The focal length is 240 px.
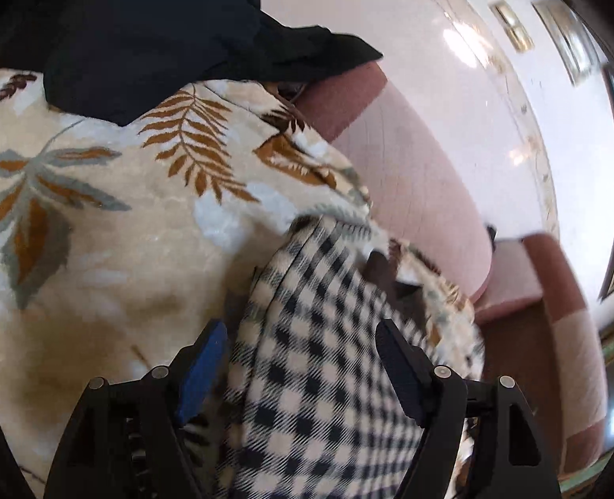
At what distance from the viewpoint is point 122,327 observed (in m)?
0.11

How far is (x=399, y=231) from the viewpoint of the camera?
1.686ft

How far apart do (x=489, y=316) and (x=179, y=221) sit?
3.248 ft

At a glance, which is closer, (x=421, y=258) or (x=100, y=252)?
(x=100, y=252)

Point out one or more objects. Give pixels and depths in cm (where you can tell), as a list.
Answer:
- leaf-print blanket (118, 213): 12.9 cm
- shirt (323, 369)

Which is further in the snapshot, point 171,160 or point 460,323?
point 460,323

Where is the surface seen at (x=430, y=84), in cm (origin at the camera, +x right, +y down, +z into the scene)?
(34.4, -46.1, 50.2)

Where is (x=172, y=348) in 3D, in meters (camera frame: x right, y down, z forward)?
(-0.087, 0.063, 0.131)

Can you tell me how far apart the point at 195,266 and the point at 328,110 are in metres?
0.35

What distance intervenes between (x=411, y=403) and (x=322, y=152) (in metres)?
0.36

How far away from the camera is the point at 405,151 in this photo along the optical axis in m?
0.42

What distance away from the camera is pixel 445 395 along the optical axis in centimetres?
5.8

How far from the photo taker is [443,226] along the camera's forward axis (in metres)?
0.51

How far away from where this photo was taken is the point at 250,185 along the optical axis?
25.0 cm

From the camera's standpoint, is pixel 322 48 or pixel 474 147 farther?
pixel 474 147

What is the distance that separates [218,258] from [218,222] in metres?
0.03

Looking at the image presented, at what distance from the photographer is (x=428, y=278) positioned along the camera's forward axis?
20.09 inches

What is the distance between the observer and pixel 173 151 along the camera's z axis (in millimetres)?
183
